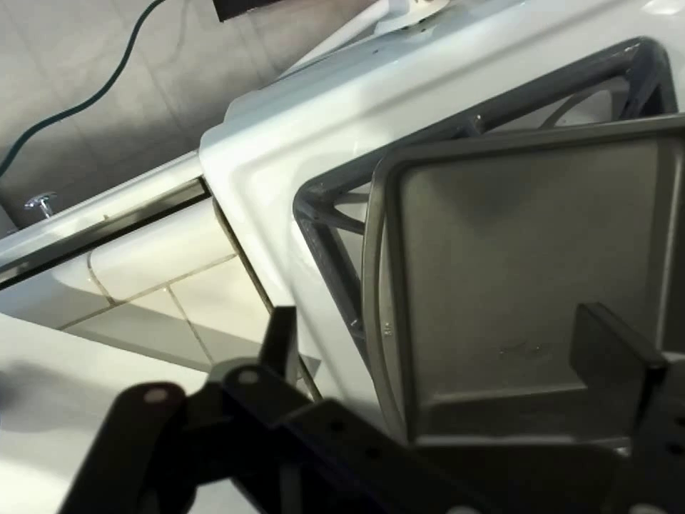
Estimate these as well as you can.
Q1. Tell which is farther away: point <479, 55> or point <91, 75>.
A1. point <91, 75>

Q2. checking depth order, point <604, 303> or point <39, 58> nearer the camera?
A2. point <604, 303>

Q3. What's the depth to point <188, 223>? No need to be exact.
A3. about 0.37 m

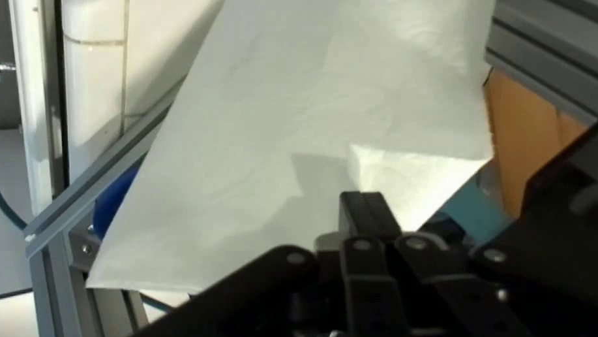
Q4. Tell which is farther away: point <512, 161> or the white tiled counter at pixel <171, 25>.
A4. point <512, 161>

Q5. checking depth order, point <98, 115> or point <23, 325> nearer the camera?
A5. point <98, 115>

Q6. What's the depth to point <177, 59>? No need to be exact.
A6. about 0.40 m

